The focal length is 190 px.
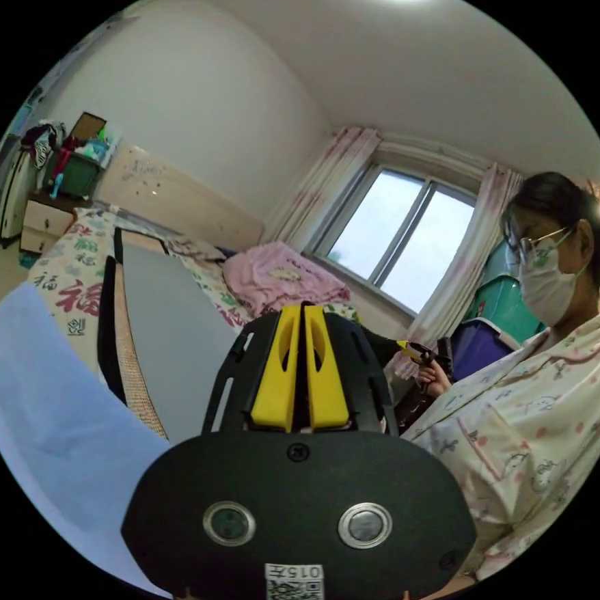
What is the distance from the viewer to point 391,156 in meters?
2.222

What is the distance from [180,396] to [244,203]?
2.769m

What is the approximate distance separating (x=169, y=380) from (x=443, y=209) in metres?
3.005

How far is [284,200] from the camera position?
113.66 inches

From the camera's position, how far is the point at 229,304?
4.319 ft

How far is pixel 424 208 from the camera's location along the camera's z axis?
206.8 cm

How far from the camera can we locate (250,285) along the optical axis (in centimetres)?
153.5

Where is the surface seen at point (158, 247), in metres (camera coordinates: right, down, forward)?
(-1.236, -0.460, 1.391)

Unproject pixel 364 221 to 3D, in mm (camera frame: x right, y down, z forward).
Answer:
(933, -1146, 2575)

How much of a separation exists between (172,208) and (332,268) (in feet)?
7.244

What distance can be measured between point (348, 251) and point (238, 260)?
1.562m

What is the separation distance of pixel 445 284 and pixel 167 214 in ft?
10.186

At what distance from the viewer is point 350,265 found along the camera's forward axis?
255.9 centimetres

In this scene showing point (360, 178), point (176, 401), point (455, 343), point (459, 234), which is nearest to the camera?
point (176, 401)

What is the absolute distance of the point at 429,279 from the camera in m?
1.912

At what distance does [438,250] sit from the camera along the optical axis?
189.8 cm

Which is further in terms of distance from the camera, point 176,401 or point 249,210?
point 249,210

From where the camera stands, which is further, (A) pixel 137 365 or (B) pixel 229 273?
(B) pixel 229 273

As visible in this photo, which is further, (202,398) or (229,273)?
(229,273)

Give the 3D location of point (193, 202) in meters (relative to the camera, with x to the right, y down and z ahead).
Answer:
(-1.337, -1.225, 2.037)

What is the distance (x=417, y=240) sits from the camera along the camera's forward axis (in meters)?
2.079

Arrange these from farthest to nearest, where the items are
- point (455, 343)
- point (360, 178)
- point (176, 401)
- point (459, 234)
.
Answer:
point (360, 178) → point (459, 234) → point (455, 343) → point (176, 401)

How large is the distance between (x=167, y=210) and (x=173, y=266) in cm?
115.2
